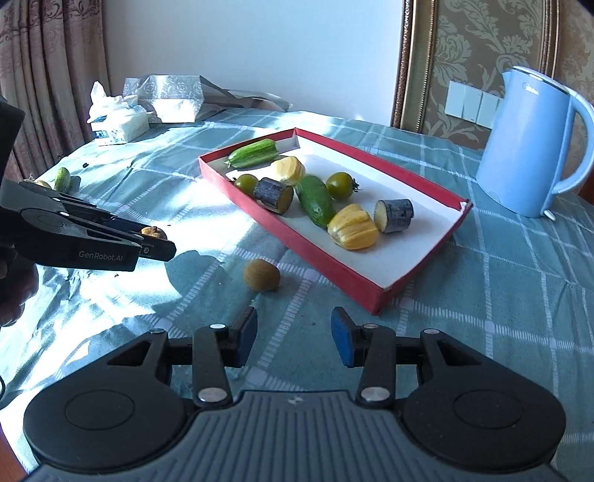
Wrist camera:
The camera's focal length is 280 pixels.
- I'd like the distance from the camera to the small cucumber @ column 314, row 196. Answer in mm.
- 290 mm
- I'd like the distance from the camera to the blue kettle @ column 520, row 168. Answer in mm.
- 312 mm
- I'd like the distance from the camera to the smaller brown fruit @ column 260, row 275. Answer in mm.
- 226 mm
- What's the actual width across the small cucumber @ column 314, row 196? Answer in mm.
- 32 mm
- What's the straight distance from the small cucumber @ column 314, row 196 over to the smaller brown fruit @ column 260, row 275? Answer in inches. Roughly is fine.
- 4 in
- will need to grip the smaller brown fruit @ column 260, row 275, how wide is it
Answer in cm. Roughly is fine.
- 3 cm
